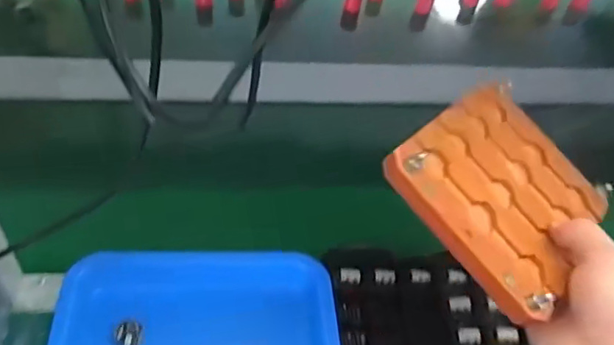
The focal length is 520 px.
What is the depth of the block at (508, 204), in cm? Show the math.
Edges: (417, 132), (564, 298)
Real span ≈ 17.3 cm
Span in the image = √((564 − 417)² + (298 − 132)²) = 222 px
Depth = focal length × real span / span in the image = 520 × 17.3 / 222 = 40.5 cm
